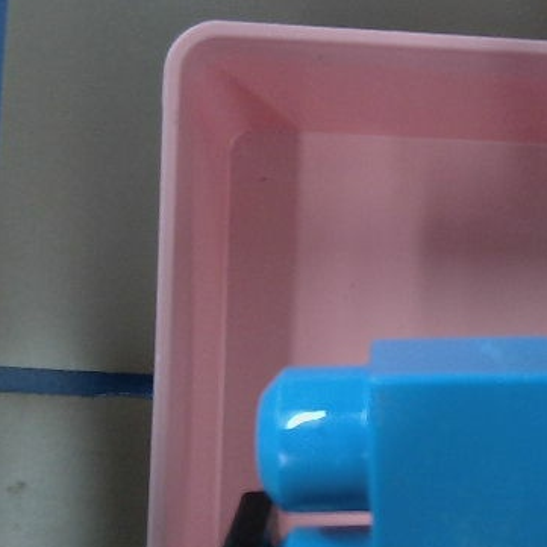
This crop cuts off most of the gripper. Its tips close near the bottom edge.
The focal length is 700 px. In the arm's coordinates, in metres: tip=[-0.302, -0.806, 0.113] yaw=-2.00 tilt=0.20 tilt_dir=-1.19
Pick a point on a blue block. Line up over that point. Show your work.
Blue block: pixel (462, 440)
Going straight down, the gripper lands at: (419, 521)
Offset right in the picture ≈ -0.002 m
Offset up in the picture ≈ 0.028 m
Picture right, in the arm's axes = (cos(yaw), sin(yaw)) = (cos(-2.00), sin(-2.00)) = (-0.416, -0.909)
Picture up, in the arm's axes = (-sin(yaw), cos(yaw)) = (0.909, -0.416)
Move = offset right × picture right + offset up × picture up = -0.002 × (-0.416, -0.909) + 0.028 × (0.909, -0.416) = (0.026, -0.010) m
Target = tip + move = (-0.302, -0.806) + (0.026, -0.010) = (-0.276, -0.816) m
Distance to move = √(0.026² + (-0.010)²) = 0.028 m
Lined up already (within 0.02 m)? 0.028 ≥ 0.02, so no
